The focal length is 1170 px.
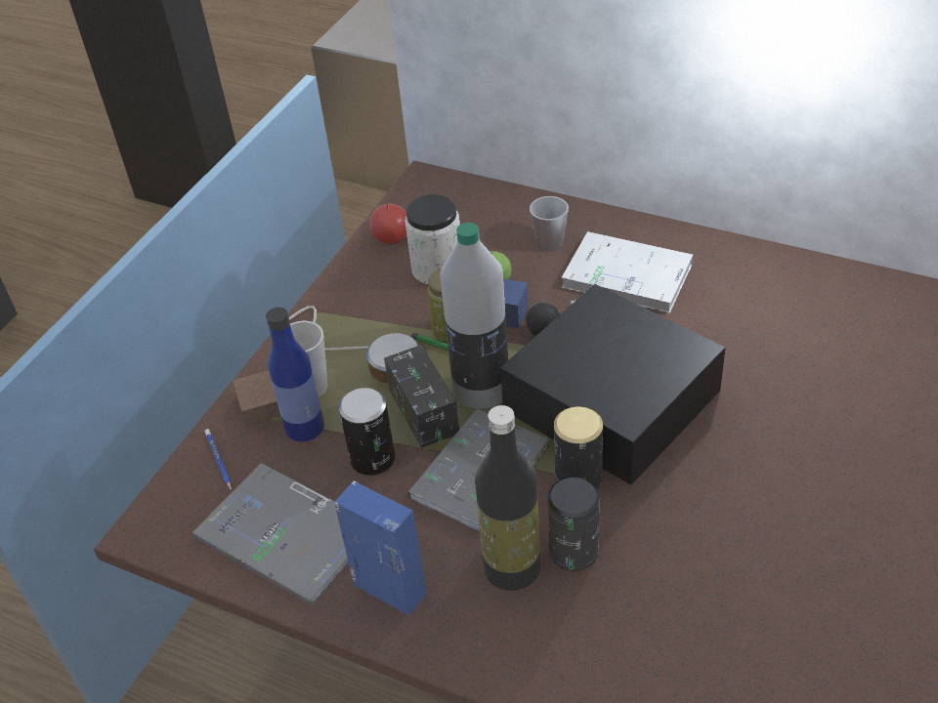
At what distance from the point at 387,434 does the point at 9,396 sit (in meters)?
0.55

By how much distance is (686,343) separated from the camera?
67.00 inches

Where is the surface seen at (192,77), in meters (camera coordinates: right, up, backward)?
(-0.685, 0.680, -2.898)

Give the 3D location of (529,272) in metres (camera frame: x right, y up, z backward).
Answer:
(0.102, 0.133, -1.980)

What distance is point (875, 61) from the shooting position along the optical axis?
1698 millimetres

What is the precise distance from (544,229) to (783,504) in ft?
2.09

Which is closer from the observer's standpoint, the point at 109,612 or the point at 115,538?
the point at 115,538

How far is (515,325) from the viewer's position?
1883 millimetres

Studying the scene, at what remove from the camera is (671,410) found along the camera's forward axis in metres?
1.63

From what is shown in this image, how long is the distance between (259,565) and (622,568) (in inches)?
19.15

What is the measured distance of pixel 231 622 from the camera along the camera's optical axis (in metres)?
2.27

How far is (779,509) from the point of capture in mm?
1596

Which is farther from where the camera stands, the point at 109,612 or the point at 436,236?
the point at 109,612

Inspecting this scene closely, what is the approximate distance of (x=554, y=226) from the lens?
1968 mm

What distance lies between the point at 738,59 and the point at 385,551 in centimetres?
93.6

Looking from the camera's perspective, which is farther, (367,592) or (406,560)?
(367,592)

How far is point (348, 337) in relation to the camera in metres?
1.90
